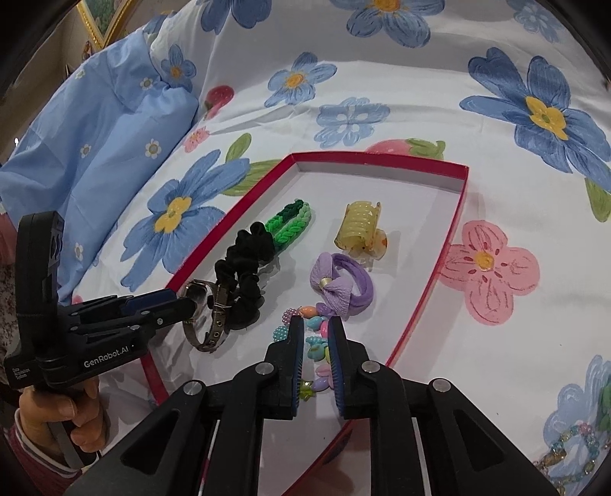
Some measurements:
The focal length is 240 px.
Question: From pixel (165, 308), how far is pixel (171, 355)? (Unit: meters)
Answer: Estimated: 0.067 meters.

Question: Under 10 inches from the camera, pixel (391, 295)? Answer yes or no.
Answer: Yes

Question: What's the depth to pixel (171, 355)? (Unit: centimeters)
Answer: Depth: 18.4 centimeters.

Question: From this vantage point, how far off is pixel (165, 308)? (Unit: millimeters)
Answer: Close to 153 millimeters.

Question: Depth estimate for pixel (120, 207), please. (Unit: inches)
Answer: Depth: 16.6 inches.

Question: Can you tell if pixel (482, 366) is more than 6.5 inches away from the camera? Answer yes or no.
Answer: No

